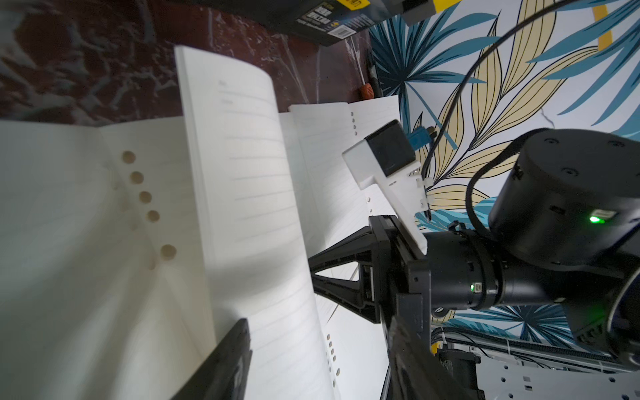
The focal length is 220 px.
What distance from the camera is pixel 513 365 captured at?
1.179 ft

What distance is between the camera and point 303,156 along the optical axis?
23.7cm

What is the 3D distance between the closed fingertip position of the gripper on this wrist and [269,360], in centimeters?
3.1

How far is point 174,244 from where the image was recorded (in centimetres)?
12.7

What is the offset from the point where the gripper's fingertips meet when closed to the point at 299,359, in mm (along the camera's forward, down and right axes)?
(19, 27, -10)

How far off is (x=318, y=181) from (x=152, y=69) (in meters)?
0.169

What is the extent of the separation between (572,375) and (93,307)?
54.4cm

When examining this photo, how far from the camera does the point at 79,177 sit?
0.097 meters

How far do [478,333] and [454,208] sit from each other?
0.422 metres

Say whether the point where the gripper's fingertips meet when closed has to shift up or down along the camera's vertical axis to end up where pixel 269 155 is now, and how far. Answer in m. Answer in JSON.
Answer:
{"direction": "up", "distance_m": 0.070}

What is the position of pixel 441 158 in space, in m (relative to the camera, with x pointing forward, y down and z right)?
(0.568, -0.097, 0.311)

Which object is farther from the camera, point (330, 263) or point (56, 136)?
point (330, 263)

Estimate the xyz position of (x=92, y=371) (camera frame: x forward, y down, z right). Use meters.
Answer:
(0.096, 0.070, -0.097)

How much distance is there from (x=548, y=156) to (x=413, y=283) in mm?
110

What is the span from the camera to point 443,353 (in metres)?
0.424

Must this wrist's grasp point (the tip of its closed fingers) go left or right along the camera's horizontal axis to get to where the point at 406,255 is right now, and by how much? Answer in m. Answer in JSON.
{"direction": "right", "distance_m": 0.065}

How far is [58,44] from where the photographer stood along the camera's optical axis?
9.5 cm

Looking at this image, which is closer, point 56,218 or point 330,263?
point 56,218

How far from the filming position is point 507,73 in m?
0.450

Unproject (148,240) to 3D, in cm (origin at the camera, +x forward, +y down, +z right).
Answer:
(11.6, 2.0, -8.9)

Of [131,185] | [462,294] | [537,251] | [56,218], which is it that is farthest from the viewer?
[462,294]

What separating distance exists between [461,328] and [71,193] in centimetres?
95.7

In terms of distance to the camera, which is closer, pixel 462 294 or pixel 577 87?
pixel 462 294

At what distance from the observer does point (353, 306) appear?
19.4 cm

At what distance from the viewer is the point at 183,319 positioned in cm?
12.8

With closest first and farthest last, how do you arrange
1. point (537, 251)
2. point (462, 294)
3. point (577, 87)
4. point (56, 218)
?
point (56, 218), point (537, 251), point (462, 294), point (577, 87)

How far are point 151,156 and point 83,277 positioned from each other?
60mm
